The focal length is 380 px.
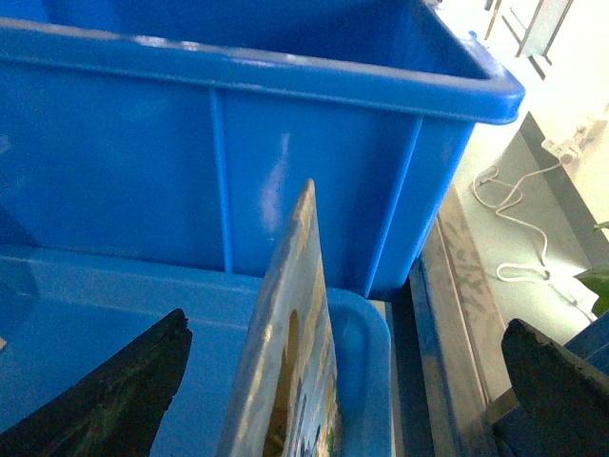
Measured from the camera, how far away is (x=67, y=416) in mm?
63

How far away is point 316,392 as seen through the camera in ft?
0.46

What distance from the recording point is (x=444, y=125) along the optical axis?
17.6 cm

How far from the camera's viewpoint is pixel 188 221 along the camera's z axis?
0.746 ft

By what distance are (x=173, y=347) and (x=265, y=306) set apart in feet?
0.08

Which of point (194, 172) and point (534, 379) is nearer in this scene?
point (534, 379)

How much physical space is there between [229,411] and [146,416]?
0.076 feet

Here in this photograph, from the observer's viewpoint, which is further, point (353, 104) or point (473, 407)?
point (473, 407)

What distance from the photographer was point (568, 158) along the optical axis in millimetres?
1459

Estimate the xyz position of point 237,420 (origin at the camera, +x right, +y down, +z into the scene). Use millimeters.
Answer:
(-14, 33, 68)

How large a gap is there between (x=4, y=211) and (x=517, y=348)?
0.29 meters

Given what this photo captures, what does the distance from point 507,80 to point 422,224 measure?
0.08m

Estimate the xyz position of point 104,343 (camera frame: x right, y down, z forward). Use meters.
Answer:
(-0.136, 0.069, 0.247)

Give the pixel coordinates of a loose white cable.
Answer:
(545, 246)

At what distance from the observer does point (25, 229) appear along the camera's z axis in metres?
0.25

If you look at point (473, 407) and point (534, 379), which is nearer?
point (534, 379)

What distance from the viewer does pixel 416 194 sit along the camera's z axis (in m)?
0.20

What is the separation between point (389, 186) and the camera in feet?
0.65
